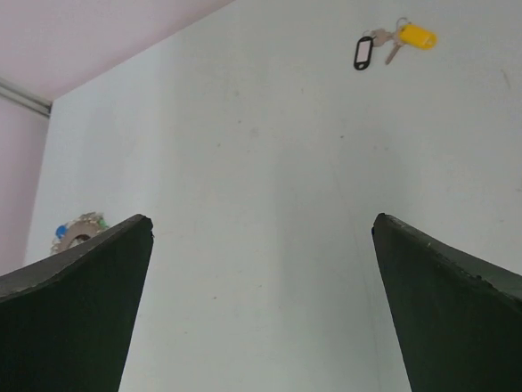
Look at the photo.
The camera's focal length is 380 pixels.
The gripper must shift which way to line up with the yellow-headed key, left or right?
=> The yellow-headed key lies to the gripper's right.
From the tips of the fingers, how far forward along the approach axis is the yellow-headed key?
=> In the gripper's forward direction, the gap from the tips to the yellow-headed key measures 34.2 centimeters.
